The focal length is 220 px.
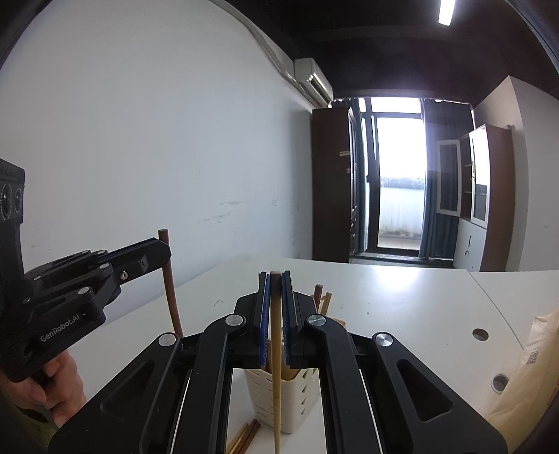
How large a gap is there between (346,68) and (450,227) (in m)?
2.314

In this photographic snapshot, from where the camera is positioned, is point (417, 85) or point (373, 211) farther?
point (373, 211)

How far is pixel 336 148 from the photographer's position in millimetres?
1913

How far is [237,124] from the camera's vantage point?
103.0 cm

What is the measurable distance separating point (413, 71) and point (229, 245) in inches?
103.03

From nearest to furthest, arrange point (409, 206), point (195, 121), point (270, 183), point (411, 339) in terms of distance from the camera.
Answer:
point (411, 339)
point (195, 121)
point (270, 183)
point (409, 206)

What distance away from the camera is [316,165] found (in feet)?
6.720

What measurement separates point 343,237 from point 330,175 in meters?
0.629

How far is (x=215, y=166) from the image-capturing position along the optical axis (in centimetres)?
93.3

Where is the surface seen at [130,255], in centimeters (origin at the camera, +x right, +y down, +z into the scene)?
(-8.6, 1.6, 10.1)

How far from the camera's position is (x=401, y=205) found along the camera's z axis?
2.607m

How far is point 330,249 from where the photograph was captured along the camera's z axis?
218.3cm

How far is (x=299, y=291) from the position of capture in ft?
2.175

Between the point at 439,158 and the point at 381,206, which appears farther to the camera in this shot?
the point at 381,206

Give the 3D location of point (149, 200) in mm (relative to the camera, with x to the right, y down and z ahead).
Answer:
(-455, -97, 646)

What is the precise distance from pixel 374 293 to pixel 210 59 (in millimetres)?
1218

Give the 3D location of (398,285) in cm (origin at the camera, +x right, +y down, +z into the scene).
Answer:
(40.0, 19.4, 62.6)

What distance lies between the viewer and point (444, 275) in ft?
2.081

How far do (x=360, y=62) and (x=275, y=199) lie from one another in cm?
190.1

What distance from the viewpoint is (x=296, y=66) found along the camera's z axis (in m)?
1.540

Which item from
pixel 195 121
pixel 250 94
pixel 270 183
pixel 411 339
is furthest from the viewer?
pixel 270 183

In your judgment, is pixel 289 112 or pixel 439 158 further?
pixel 439 158

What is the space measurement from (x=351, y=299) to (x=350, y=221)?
60.43 inches
